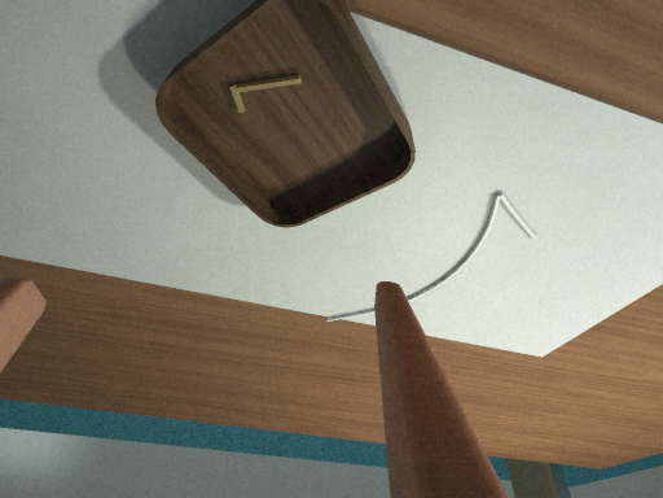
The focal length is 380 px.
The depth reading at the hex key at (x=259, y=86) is 243 mm.
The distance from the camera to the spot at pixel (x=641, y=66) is 238 mm.
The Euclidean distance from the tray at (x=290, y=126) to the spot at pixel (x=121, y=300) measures 323 mm.
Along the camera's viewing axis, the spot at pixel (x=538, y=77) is 244 mm out.
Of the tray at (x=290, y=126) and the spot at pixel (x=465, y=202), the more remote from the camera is the spot at pixel (x=465, y=202).
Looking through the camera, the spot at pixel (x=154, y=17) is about 222 mm away.
